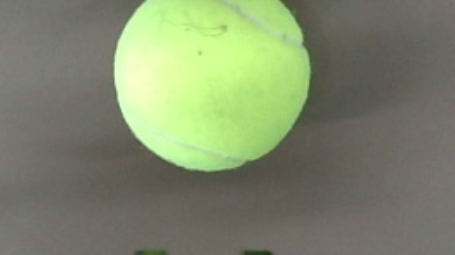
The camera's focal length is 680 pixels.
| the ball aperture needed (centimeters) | 6.4 |
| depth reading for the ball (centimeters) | 20.1 |
